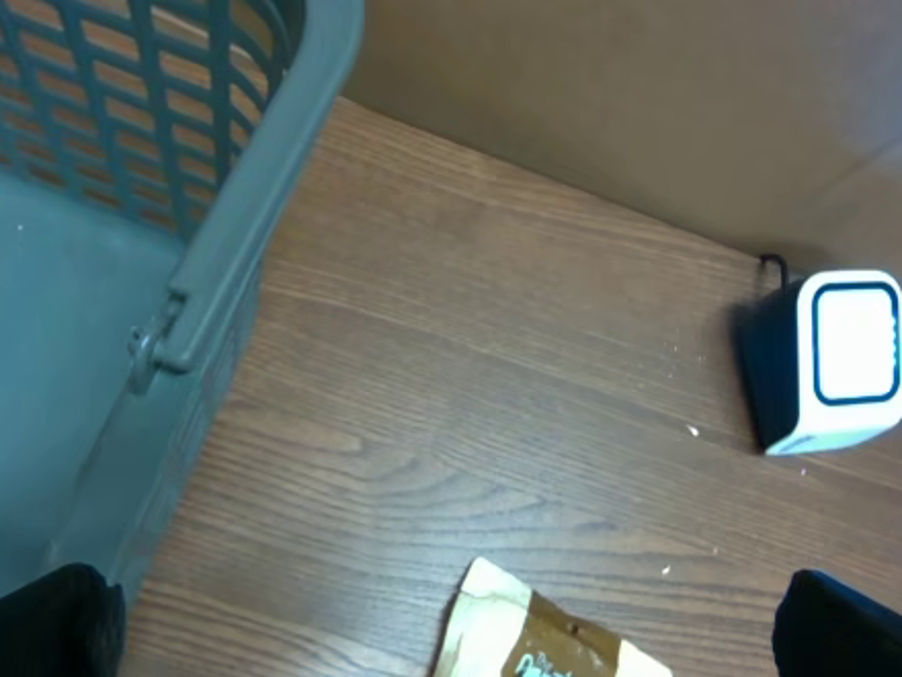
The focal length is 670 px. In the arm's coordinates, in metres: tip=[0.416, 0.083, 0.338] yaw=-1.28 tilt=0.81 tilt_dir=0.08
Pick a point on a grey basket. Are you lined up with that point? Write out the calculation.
Grey basket: at (42, 150)
Going straight down, the gripper lands at: (312, 597)
Error right in the picture ≈ -0.177 m
Error up in the picture ≈ 0.245 m
Picture right, in the arm's axes = (cos(yaw), sin(yaw)) = (cos(-1.28), sin(-1.28)) = (0.287, -0.958)
Picture up, in the arm's axes = (-sin(yaw), cos(yaw)) = (0.958, 0.287)
Move = error right × picture right + error up × picture up = -0.177 × (0.287, -0.958) + 0.245 × (0.958, 0.287) = (0.184, 0.240) m
Goal = tip + move = (0.416, 0.083) + (0.184, 0.240) = (0.600, 0.323) m
Distance to move = √(0.184² + 0.240²) = 0.302 m
Lined up (within 0.02 m)? 0.302 ≥ 0.02, so no
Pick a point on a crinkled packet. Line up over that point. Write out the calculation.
Crinkled packet: at (515, 636)
Going straight down, the gripper lands at: (312, 597)
Error right in the picture ≈ 0.126 m
Error up in the picture ≈ -0.022 m
Picture right, in the arm's axes = (cos(yaw), sin(yaw)) = (cos(-1.28), sin(-1.28)) = (0.287, -0.958)
Picture up, in the arm's axes = (-sin(yaw), cos(yaw)) = (0.958, 0.287)
Move = error right × picture right + error up × picture up = 0.126 × (0.287, -0.958) + (-0.022) × (0.958, 0.287) = (0.015, -0.127) m
Goal = tip + move = (0.416, 0.083) + (0.015, -0.127) = (0.431, -0.044) m
Distance to move = √(0.015² + (-0.127)²) = 0.128 m
Lined up to begin with (within 0.02 m)? 0.128 ≥ 0.02, so no
